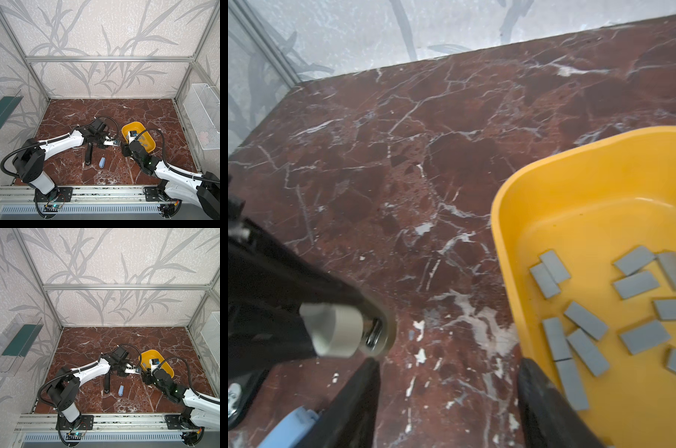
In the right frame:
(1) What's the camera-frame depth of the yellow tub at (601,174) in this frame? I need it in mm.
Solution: about 215 mm
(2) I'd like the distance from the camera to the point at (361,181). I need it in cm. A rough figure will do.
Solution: about 37 cm
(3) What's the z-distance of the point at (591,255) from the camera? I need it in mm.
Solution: about 215 mm
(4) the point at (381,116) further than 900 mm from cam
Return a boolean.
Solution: false
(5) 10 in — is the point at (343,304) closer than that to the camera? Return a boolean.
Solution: true
